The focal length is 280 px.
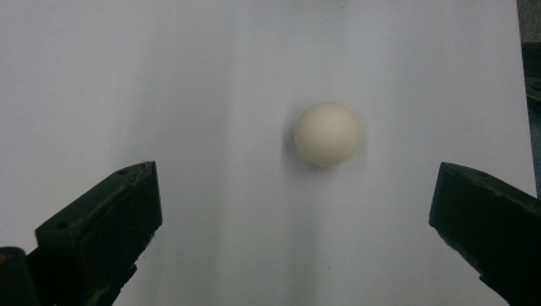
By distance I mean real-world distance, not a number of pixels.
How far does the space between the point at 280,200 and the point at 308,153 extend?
0.04 metres

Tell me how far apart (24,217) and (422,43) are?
319 mm

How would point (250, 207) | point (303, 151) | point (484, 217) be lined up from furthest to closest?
1. point (250, 207)
2. point (303, 151)
3. point (484, 217)

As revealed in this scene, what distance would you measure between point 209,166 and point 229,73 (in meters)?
0.07

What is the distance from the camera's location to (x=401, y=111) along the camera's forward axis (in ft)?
0.62

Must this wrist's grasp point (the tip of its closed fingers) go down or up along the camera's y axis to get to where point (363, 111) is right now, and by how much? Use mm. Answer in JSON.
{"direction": "up", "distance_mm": 35}

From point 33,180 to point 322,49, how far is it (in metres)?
0.24

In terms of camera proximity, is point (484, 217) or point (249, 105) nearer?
point (484, 217)

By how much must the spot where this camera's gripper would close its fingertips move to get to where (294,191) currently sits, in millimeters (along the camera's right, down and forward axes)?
(6, 20, 76)

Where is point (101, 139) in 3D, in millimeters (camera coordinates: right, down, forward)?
(-128, -10, 209)

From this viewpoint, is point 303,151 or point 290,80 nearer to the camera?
point 303,151

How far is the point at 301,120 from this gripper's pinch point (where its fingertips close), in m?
0.06

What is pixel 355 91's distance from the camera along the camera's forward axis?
196 millimetres

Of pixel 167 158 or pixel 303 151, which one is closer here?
pixel 303 151

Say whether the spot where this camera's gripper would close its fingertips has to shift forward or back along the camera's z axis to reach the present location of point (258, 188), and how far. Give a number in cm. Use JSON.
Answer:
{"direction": "forward", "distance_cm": 7.9}

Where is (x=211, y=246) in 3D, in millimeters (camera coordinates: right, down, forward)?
(-39, 64, 188)

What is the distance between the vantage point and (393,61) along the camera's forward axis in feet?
0.65

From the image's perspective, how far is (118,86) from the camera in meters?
0.21

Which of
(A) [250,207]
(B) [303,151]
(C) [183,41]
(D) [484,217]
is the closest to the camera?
(D) [484,217]

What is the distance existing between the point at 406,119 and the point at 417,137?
0.047 feet

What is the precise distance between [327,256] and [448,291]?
76mm

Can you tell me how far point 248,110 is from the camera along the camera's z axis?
201 millimetres

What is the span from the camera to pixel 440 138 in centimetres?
18.5

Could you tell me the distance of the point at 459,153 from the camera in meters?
0.18

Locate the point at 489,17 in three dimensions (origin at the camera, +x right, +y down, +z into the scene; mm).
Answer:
(157, -97, 195)

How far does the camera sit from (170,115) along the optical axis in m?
0.21

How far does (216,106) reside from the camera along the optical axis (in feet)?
0.67
